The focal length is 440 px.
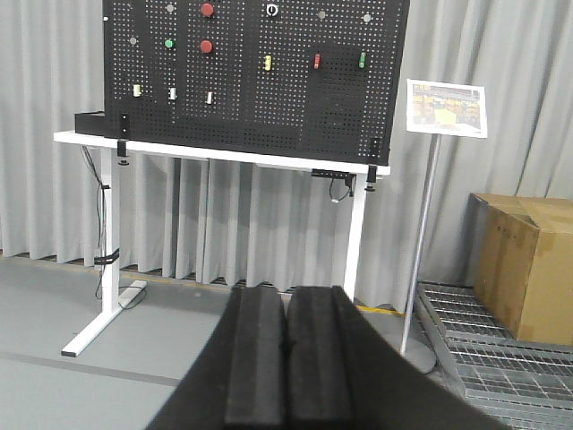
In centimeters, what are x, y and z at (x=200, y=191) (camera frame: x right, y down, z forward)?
(-43.2, -5.3, 225.4)

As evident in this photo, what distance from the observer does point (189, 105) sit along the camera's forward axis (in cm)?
151.5

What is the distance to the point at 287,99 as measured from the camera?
1.48m

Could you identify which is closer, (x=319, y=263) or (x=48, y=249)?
(x=319, y=263)

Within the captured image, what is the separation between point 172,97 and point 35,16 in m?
1.20

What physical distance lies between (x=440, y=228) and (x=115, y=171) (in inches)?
63.60

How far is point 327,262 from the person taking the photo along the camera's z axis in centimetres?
231.0

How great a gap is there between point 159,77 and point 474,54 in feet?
4.81

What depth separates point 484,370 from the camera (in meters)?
1.63

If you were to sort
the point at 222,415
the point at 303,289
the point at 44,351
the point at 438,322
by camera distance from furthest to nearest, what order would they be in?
the point at 438,322 > the point at 44,351 > the point at 303,289 > the point at 222,415

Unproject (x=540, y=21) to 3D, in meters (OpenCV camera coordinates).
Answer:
(1.149, -0.819, 2.021)

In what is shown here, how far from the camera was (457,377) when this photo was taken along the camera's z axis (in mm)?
1630

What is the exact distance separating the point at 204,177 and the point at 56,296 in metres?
0.90

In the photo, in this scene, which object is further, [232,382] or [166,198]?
[166,198]

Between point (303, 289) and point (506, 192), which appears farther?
point (506, 192)

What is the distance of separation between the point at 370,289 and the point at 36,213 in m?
1.83

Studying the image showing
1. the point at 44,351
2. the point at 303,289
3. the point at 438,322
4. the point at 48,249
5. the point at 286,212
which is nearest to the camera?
the point at 303,289

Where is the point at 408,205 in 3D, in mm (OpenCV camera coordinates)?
(606, 19, 2198)

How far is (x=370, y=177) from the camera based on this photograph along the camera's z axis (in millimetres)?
1459

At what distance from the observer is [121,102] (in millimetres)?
1536

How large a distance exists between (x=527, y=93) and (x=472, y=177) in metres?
0.46

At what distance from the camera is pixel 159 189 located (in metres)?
2.33

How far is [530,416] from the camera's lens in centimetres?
150.6
